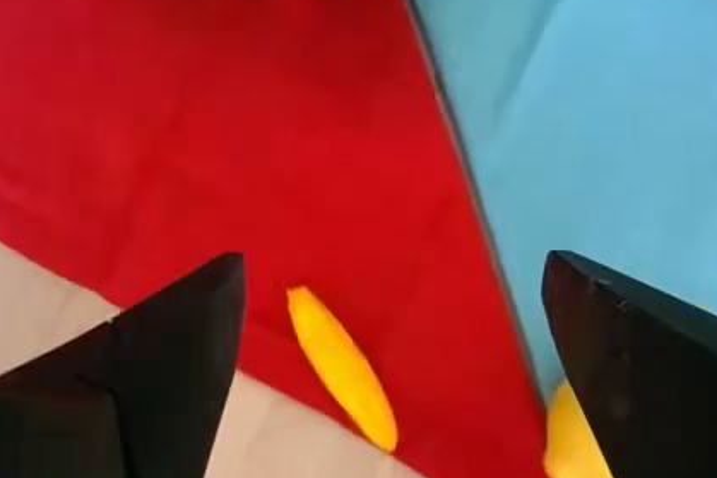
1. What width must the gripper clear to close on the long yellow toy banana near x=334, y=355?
roughly 1.7 cm
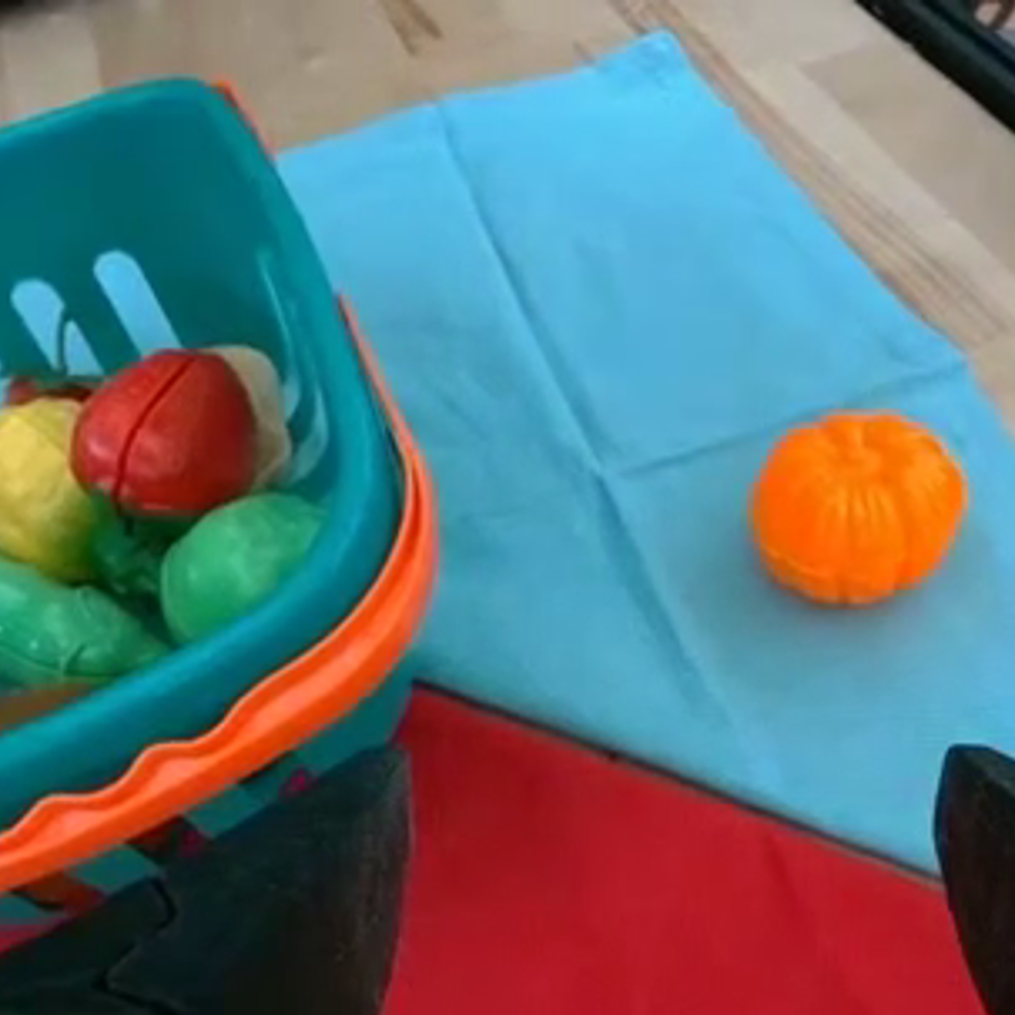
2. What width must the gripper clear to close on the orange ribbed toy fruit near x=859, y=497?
roughly 4.9 cm
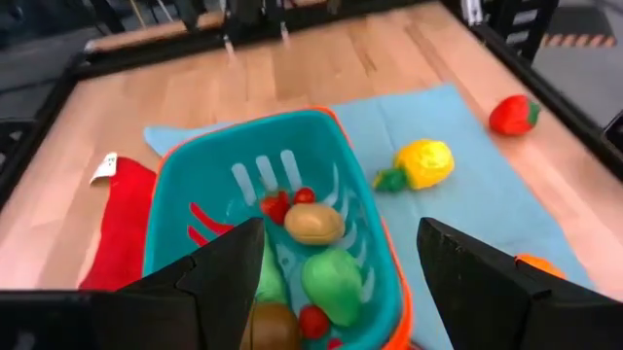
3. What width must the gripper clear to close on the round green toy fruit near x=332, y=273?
roughly 4.6 cm
